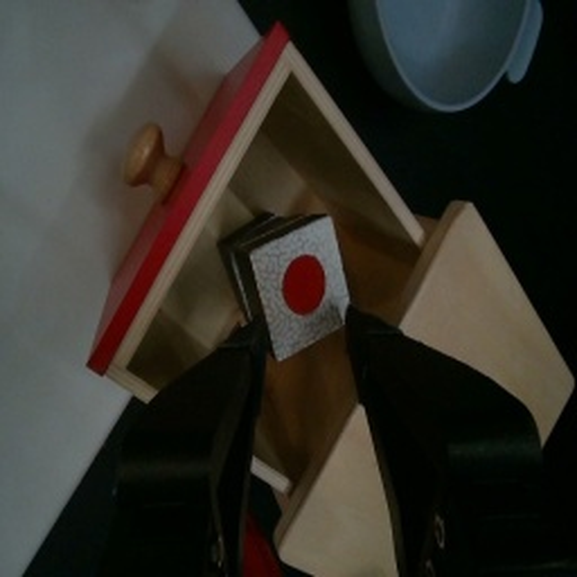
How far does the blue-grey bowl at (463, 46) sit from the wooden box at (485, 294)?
Approximately 145 millimetres.

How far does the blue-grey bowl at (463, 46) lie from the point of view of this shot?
Approximately 239 millimetres.

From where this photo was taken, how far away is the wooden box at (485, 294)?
Approximately 172 millimetres.

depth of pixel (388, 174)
Approximately 262 millimetres.

